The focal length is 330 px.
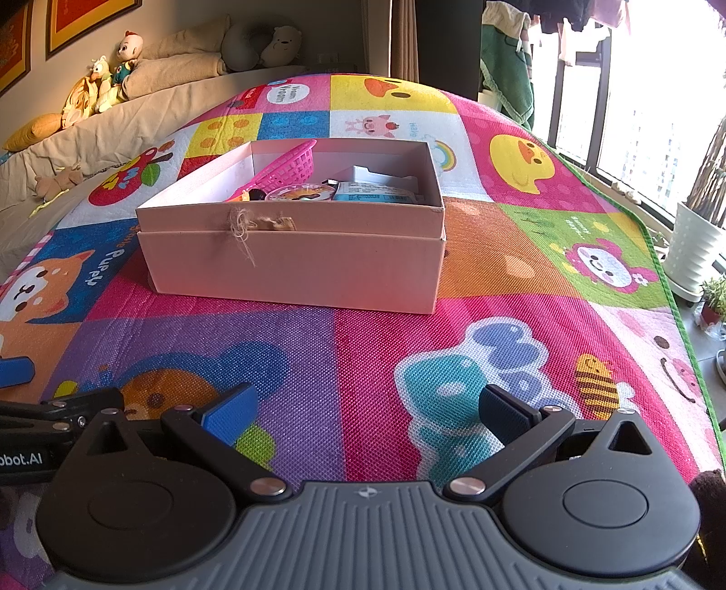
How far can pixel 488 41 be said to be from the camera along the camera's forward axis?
101.3 cm

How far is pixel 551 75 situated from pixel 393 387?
337.9 centimetres

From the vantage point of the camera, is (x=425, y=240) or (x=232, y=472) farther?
(x=425, y=240)

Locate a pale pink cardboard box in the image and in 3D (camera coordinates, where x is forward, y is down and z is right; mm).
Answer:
(295, 268), at (191, -22, -41)

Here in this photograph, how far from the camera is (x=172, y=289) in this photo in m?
0.213

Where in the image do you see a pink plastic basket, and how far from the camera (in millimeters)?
[286,166], 286 millimeters

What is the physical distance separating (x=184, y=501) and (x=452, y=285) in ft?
0.686

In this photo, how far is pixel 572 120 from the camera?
218.8cm

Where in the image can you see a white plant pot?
(694, 250)

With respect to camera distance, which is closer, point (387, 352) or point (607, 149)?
point (387, 352)

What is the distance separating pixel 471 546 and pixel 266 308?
0.616 ft

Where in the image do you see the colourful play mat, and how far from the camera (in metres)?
(409, 363), 0.173 metres

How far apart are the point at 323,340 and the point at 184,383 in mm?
81

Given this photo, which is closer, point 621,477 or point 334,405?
point 621,477

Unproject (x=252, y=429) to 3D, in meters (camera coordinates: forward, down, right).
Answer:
(0.140, 0.056, -0.052)

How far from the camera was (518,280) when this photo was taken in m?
0.238

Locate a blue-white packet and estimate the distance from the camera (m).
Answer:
(372,191), 0.244 m

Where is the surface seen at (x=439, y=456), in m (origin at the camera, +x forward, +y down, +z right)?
(0.131, 0.063, 0.031)

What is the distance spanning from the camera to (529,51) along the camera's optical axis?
40.60 inches

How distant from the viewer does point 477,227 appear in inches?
12.26

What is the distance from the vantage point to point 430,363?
17.3cm

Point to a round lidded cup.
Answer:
[297, 194]

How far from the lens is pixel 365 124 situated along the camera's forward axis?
42.9 cm
